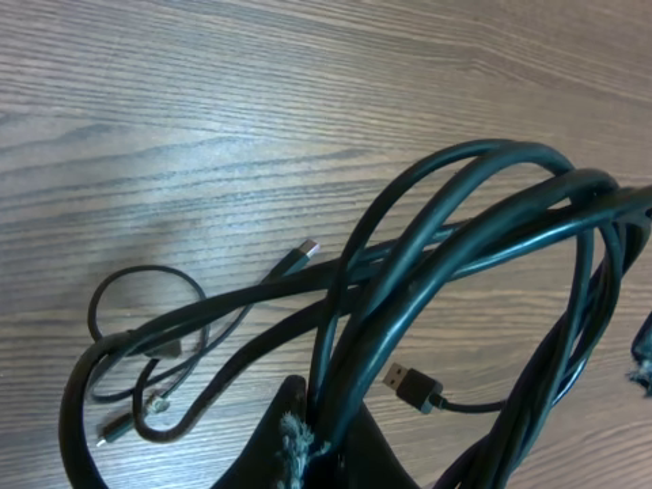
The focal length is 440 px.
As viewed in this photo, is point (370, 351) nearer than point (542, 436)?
Yes

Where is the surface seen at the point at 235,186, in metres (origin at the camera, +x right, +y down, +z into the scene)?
(-0.065, -0.041, 0.316)

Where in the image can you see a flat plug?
[405, 385]

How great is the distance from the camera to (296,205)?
1.099ft

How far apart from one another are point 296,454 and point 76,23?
1.008ft

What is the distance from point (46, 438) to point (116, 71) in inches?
9.33

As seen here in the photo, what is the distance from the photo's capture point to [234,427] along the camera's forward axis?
0.323m

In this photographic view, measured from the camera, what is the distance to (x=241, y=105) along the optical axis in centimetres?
31.5

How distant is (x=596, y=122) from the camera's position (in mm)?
464

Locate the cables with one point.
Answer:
(504, 223)

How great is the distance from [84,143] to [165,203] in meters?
0.060

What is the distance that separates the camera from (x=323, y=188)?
13.51 inches

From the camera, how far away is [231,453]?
323 millimetres

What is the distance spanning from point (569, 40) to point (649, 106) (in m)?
0.143

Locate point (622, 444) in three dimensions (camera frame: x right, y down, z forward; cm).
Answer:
(34.5, 23.3, 50.6)

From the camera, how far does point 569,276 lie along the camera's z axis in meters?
0.457

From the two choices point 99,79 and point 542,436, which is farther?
point 542,436

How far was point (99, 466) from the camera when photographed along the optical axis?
288mm

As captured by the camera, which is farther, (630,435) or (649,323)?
(630,435)
